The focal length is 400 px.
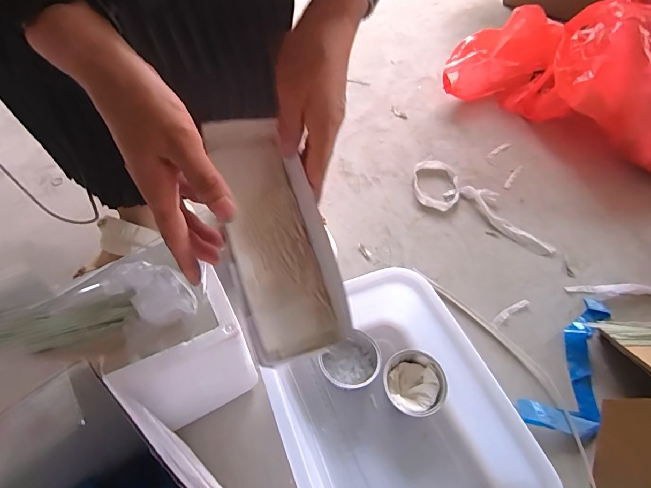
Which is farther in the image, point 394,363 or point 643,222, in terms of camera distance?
point 643,222

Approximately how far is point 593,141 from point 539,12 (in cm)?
37.6

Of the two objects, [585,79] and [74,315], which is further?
[585,79]

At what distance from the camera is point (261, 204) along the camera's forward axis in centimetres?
38.1

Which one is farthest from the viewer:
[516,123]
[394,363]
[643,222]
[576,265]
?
[516,123]

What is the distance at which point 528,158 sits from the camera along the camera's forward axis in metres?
0.90

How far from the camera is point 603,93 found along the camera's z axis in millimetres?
826

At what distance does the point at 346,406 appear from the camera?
51.7 cm

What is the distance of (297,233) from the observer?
0.38 m

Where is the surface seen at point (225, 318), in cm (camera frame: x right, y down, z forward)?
(-10.4, 7.7, 41.8)

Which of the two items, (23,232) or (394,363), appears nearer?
(394,363)

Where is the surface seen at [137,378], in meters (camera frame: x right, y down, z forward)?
(-0.181, 0.129, 0.386)

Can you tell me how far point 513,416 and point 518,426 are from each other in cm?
1.0

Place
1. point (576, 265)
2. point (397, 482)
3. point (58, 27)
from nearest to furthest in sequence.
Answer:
point (58, 27)
point (397, 482)
point (576, 265)

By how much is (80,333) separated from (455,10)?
157.6 cm

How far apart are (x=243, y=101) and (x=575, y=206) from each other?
0.69 m

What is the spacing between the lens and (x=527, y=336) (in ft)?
1.98

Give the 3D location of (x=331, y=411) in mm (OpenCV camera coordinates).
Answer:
(8, 206, 492)

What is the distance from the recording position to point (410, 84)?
3.511 ft

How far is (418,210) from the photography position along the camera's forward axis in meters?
0.77

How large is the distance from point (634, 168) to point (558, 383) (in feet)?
1.86

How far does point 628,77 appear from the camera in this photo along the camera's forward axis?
77.4 centimetres

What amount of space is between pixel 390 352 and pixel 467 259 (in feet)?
0.77
